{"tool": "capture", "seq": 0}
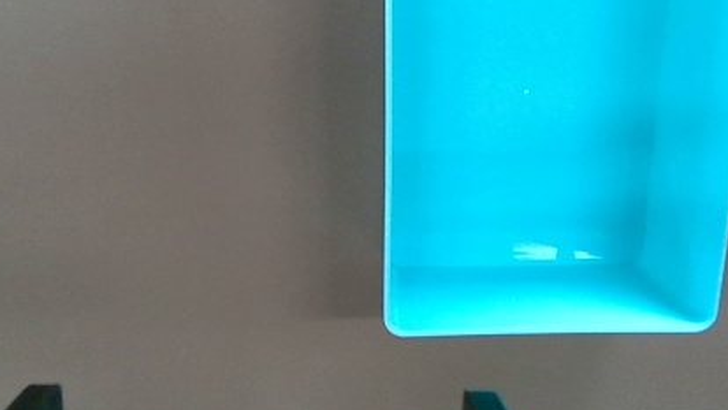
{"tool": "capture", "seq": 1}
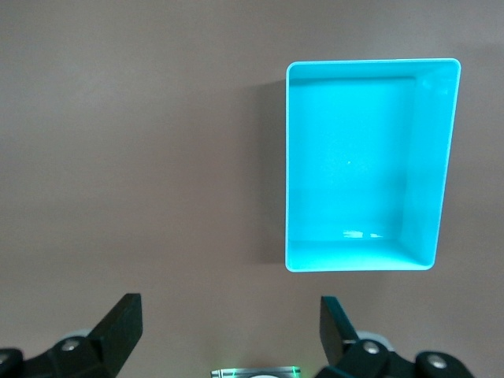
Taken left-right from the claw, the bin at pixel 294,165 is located 8.9 cm right.
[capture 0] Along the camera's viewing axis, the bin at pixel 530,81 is 55.2 cm out.
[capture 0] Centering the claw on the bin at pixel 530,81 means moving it 19.0 cm right and 7.3 cm up.
